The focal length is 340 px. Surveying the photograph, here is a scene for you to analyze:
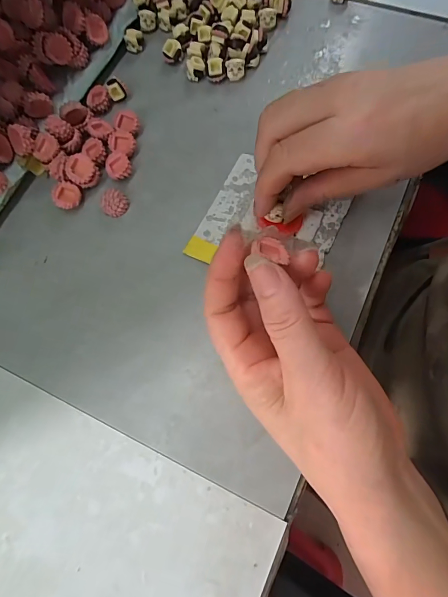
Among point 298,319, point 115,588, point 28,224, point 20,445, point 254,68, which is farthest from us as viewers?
point 254,68

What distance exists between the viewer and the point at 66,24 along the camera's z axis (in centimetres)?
26.7

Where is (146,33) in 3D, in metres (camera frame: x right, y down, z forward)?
(-0.070, -0.237, 0.307)

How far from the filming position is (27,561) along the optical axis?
0.191m

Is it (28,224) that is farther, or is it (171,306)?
(28,224)

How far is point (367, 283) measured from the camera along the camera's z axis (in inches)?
9.04

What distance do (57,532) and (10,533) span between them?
0.029 metres

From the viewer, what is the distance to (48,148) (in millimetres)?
255

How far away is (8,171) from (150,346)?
170 millimetres

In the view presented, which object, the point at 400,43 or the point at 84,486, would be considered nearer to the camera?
the point at 84,486

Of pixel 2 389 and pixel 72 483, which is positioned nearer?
pixel 72 483

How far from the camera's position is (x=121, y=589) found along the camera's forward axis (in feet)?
0.607

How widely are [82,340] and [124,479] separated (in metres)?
0.090

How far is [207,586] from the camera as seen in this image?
0.184 m

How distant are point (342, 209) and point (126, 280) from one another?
6.23 inches

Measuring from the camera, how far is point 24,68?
26.0cm

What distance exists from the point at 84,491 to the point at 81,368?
7.2cm

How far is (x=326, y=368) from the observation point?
14.8 centimetres

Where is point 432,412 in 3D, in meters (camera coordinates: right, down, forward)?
(0.139, 0.076, 0.229)

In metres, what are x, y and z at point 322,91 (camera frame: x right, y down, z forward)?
(0.052, -0.110, 0.182)

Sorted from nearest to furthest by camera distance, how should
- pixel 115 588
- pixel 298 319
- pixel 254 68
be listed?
1. pixel 298 319
2. pixel 115 588
3. pixel 254 68

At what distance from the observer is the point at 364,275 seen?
232mm

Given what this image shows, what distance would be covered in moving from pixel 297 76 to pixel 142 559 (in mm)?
358
